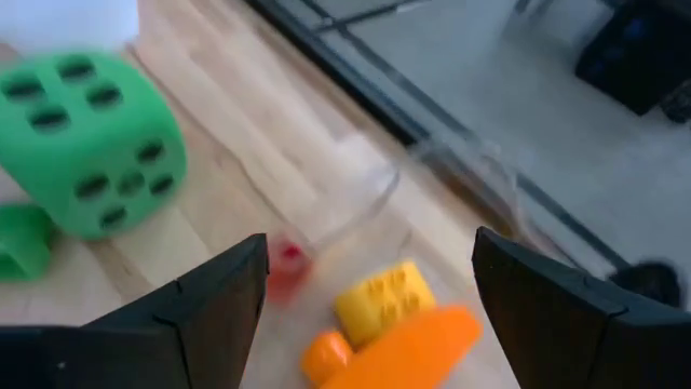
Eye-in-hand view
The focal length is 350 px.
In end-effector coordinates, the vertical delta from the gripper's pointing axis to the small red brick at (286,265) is 0.07 m down.
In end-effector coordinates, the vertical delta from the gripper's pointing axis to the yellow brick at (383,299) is 0.08 m down.
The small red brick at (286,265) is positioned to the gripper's left.
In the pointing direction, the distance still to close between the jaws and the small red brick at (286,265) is 0.10 m.
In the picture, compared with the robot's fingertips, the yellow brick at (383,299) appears lower.
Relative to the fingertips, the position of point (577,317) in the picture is lower.
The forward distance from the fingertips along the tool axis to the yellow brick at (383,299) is 0.08 m.
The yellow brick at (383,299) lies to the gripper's right.
